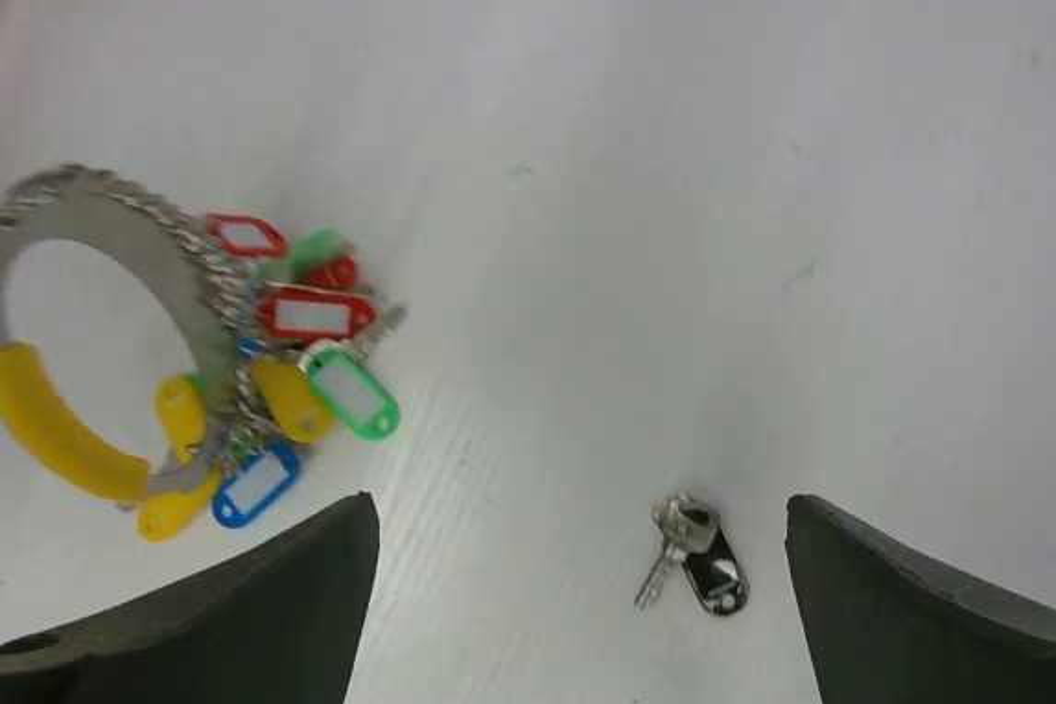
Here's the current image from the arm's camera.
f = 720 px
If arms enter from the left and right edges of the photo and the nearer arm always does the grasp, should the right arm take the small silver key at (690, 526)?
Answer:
yes
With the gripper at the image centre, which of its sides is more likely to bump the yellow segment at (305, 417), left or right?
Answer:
left
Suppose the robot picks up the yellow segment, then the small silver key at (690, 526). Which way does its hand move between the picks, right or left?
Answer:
right
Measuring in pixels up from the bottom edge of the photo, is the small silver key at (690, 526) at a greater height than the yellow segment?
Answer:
no
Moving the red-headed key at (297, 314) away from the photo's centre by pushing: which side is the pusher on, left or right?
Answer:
right
